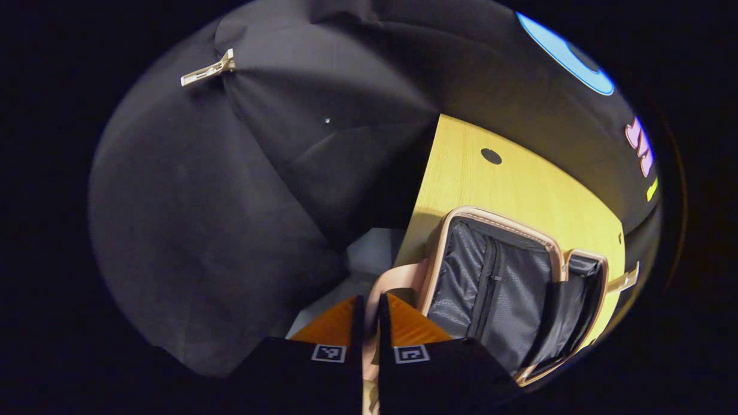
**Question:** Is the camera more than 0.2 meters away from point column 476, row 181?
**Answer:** yes

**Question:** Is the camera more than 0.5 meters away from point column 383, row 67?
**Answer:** no

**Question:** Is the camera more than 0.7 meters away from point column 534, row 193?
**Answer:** no

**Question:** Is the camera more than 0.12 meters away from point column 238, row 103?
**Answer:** yes

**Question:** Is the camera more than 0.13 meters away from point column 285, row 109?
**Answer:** yes

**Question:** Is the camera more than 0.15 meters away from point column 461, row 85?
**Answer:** yes

